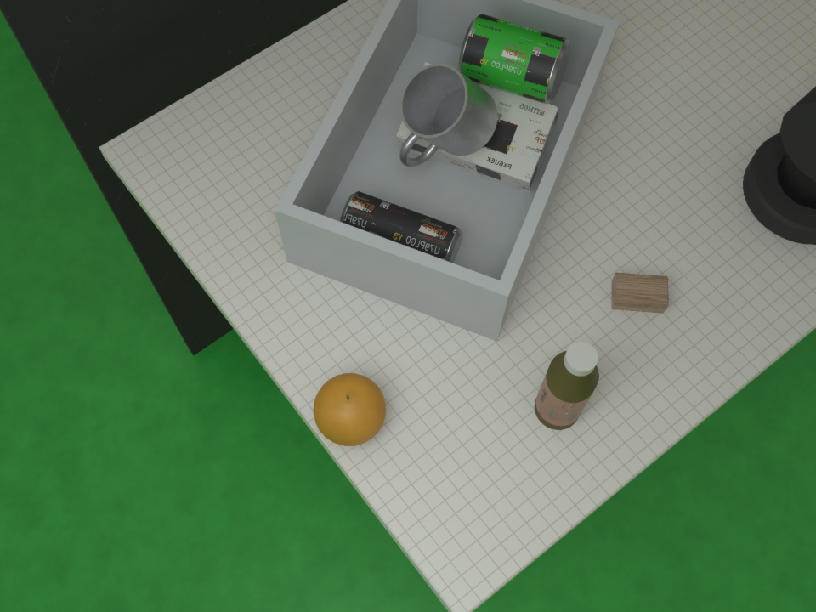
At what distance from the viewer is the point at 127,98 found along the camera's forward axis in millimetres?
1292

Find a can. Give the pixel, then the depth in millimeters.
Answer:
(514, 58), 1040 millimeters

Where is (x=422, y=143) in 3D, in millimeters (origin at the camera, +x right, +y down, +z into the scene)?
(17, -189, 1102)

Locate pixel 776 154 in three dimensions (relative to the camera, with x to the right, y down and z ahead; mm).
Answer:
(438, -180, 1129)

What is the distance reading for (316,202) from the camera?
42.59 inches

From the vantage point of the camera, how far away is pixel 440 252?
1.056 meters

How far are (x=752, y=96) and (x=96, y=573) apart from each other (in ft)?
4.753

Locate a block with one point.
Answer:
(640, 292)

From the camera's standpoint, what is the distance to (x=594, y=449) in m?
1.016

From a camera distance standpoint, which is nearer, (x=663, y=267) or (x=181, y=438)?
(x=663, y=267)

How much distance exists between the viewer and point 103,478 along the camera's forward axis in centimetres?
191.7

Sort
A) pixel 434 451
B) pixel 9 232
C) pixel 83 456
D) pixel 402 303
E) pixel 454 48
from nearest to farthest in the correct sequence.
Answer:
pixel 434 451, pixel 402 303, pixel 454 48, pixel 83 456, pixel 9 232

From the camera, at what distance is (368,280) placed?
3.472ft

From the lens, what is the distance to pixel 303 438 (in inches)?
76.90

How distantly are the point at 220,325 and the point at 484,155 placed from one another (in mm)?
1051

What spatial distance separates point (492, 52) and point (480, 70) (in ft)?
0.081

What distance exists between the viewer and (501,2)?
1.130 m

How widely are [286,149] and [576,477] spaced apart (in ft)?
1.720

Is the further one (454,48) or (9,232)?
(9,232)
